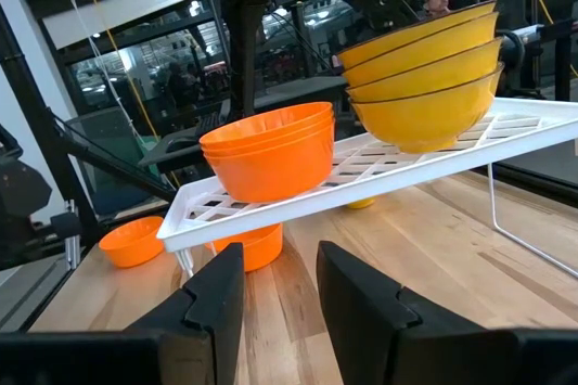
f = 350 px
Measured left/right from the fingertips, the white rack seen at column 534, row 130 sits 206mm right.
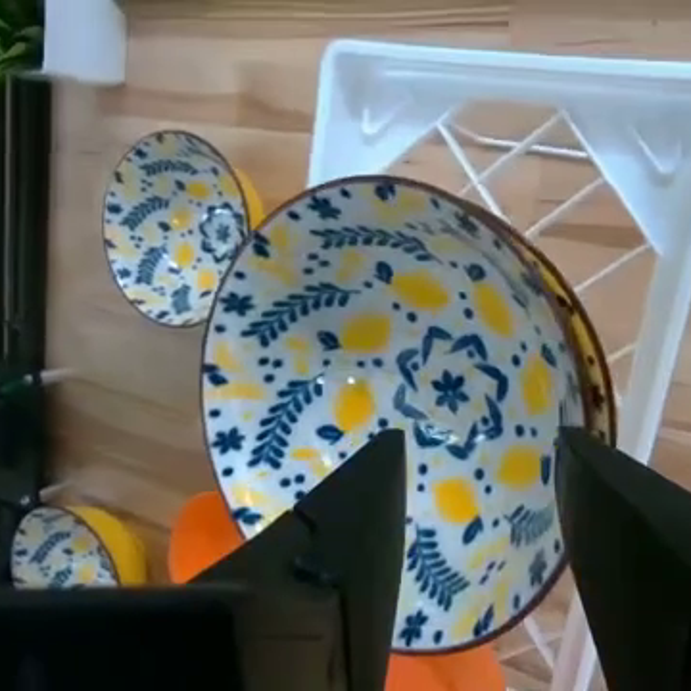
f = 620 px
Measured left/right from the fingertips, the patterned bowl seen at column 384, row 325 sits 22mm left.
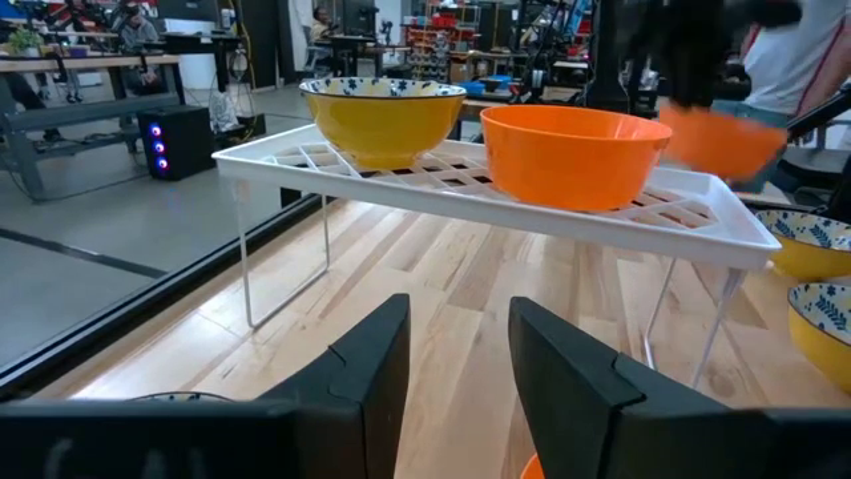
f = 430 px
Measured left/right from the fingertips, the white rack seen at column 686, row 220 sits 147mm right.
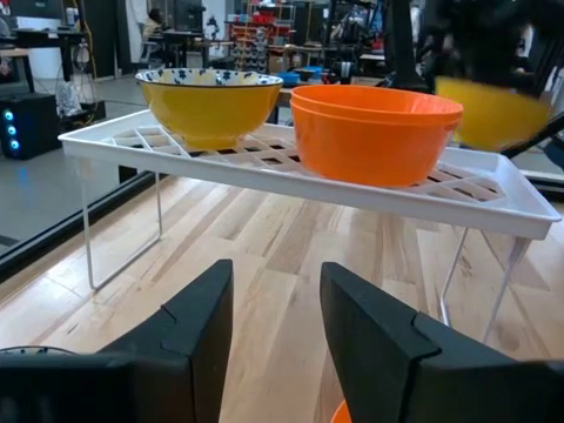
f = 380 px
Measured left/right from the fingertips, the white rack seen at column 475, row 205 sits 120mm right.
